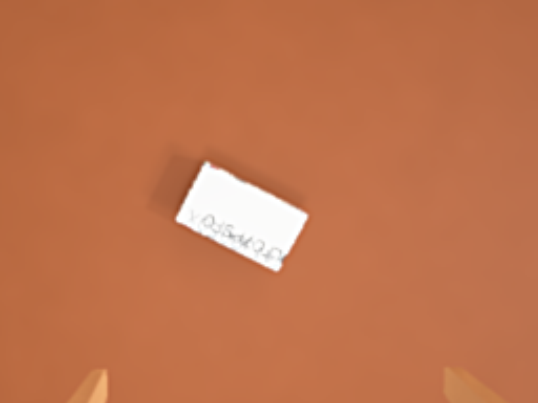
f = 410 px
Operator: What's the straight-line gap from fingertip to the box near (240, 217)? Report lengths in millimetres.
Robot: 227 millimeters
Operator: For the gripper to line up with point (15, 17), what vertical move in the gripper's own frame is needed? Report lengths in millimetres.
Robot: up by 176 millimeters
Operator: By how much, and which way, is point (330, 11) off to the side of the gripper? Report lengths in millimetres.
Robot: right by 82 millimeters
